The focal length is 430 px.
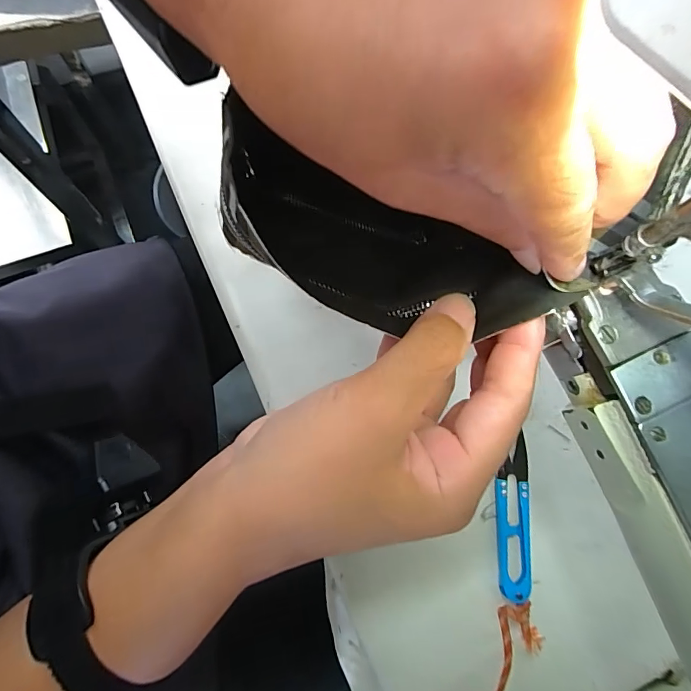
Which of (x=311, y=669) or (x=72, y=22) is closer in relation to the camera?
(x=72, y=22)

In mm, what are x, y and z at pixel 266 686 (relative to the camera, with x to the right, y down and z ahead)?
(-78, 336, 421)

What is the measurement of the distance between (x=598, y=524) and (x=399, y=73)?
297mm

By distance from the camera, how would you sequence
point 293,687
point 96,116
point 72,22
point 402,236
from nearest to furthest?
1. point 402,236
2. point 72,22
3. point 293,687
4. point 96,116

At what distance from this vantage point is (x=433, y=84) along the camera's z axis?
0.281 feet

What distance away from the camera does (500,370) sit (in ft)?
0.548

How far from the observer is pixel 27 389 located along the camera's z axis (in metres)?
0.359

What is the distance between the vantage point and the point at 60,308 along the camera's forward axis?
1.282 feet

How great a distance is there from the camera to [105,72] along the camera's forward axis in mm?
954

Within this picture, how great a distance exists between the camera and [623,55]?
0.091m

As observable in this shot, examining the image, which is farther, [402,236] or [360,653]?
[360,653]

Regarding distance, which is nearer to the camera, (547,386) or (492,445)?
(492,445)

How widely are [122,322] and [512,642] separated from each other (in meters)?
0.398

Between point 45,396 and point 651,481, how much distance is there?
0.422m

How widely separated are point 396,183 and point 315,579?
0.497m

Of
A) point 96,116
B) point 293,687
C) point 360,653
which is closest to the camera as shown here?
point 360,653

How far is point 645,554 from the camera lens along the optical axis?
0.556 feet

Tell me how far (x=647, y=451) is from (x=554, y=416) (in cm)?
14.1

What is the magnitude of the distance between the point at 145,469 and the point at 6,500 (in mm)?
213

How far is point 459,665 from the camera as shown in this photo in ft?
0.811

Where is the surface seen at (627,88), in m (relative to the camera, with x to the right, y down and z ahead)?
(0.064, -0.058, 0.097)

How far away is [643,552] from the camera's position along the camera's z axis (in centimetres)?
17.0

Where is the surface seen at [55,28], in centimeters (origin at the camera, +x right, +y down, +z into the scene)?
(-25.0, -27.3, 36.7)
